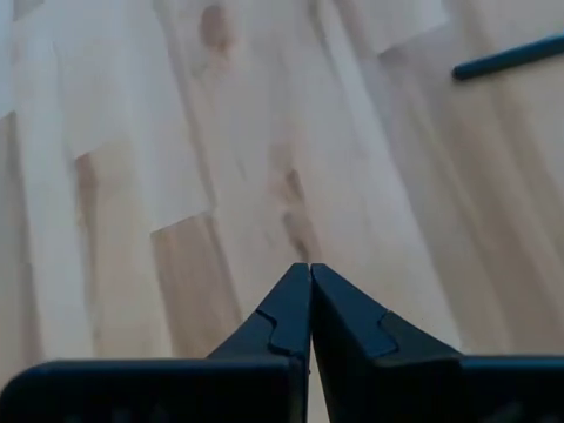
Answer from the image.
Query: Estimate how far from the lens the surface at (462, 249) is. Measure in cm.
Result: 15.2 cm
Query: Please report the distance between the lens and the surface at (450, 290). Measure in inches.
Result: 6.0 in
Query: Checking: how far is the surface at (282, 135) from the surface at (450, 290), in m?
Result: 0.101 m
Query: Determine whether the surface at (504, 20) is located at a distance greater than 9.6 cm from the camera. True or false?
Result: true
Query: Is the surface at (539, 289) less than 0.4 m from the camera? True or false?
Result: true
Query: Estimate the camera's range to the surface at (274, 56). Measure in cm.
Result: 19.5 cm
